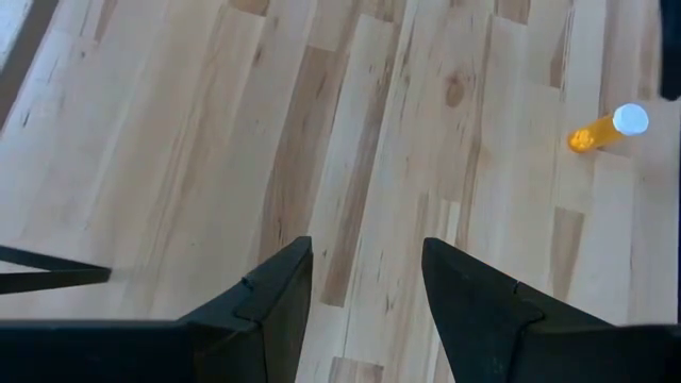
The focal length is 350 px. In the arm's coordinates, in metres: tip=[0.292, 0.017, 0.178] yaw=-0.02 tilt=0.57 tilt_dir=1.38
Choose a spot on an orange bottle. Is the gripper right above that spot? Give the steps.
Orange bottle: at (607, 127)
Spot straight below the gripper: (331, 263)
Offset right in the picture ≈ 0.241 m
Offset up in the picture ≈ 0.118 m
Picture right, in the arm's axes = (cos(yaw), sin(yaw)) = (cos(-0.02), sin(-0.02)) = (1.000, -0.020)
Picture up, in the arm's axes = (-sin(yaw), cos(yaw)) = (0.020, 1.000)
Move = offset right · picture right + offset up · picture up = 0.241 · (1.000, -0.020) + 0.118 · (0.020, 1.000) = (0.243, 0.113) m
Goal = tip + move = (0.292, 0.017) + (0.243, 0.113) = (0.535, 0.130) m
Distance to move = √(0.243² + 0.113²) = 0.268 m
Lined up (within 0.02 m)? 0.268 ≥ 0.02, so no
